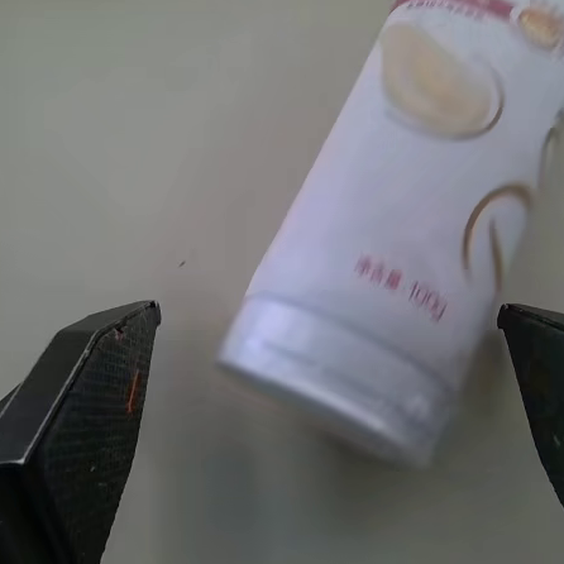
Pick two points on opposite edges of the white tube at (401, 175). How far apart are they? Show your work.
Actual span ≈ 4.4 cm
Edge pixels: (325, 141), (522, 231)
Span in pixels = sqrt((522 - 325)^2 + (231 - 141)^2) = 217 px
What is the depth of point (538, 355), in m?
0.084
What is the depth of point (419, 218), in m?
0.091
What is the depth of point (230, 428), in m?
0.100
